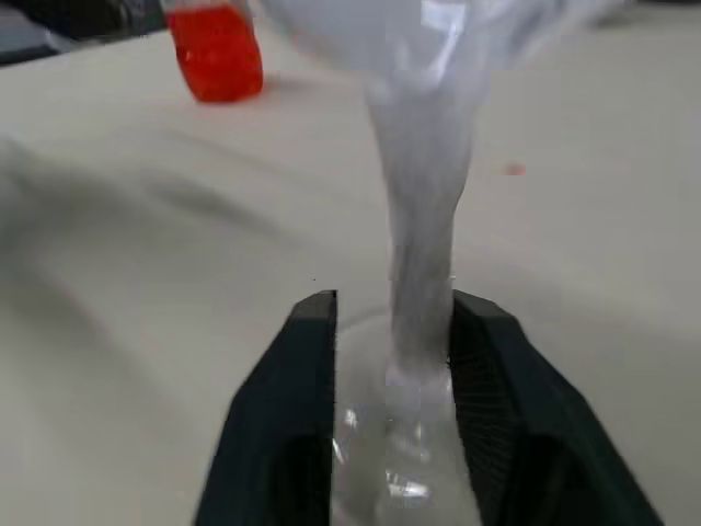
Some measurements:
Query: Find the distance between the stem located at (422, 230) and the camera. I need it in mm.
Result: 76 mm
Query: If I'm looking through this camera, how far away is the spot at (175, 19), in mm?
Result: 313 mm
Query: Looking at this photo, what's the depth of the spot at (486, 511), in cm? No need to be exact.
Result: 7 cm
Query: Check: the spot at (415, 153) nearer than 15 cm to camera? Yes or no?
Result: Yes
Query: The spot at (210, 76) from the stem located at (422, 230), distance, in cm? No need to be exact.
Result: 32 cm
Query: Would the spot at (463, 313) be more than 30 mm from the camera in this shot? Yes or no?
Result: Yes
